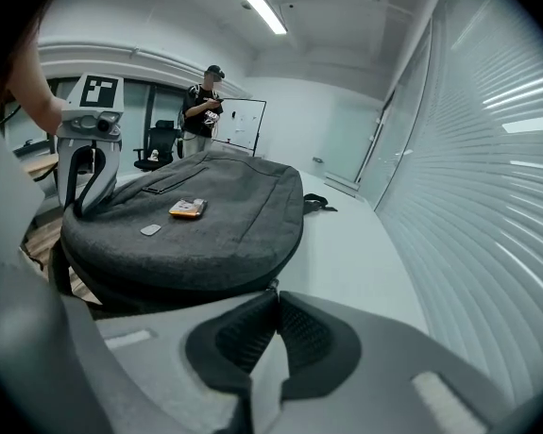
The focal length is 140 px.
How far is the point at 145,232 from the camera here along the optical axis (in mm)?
136

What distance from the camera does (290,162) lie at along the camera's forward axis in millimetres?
2924

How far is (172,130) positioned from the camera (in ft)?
6.830

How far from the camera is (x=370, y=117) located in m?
1.944

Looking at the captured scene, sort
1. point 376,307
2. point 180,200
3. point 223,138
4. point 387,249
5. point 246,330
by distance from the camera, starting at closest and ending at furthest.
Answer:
1. point 246,330
2. point 376,307
3. point 180,200
4. point 387,249
5. point 223,138

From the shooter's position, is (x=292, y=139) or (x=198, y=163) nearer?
(x=198, y=163)

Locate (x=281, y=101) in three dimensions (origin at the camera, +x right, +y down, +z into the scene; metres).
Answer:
(0.196, -2.490, 2.589)

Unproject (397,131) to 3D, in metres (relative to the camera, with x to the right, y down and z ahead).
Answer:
(0.931, -0.653, 0.755)

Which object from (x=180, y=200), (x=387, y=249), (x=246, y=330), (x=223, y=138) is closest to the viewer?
(x=246, y=330)

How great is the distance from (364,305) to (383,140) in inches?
64.47

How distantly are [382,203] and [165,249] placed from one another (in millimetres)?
887

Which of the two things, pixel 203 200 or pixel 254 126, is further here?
pixel 254 126

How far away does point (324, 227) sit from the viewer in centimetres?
33.5

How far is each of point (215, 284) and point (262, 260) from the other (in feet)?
0.122

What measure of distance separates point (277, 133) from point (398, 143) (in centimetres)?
264.6

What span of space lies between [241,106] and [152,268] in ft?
10.644

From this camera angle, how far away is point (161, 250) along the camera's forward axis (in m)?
0.117

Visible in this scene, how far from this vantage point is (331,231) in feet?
1.083

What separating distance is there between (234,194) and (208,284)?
8.64 inches

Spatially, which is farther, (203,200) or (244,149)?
(244,149)

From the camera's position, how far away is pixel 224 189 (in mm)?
280

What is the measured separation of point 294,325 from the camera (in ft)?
0.245

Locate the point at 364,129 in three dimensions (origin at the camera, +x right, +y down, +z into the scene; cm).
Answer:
(167.0, -160.3, 206.1)
